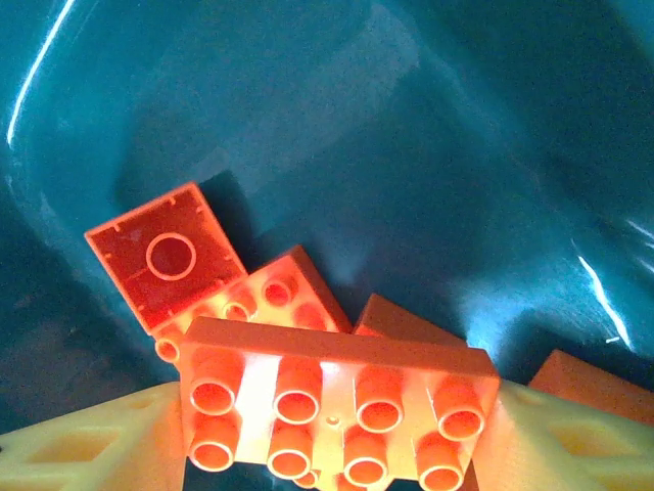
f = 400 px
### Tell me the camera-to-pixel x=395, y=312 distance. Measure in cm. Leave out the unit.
11.8

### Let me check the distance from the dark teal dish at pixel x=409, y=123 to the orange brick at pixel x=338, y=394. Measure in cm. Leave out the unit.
6.7

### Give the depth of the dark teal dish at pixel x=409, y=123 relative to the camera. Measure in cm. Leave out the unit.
10.2

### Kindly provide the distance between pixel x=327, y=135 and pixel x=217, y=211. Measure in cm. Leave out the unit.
4.3

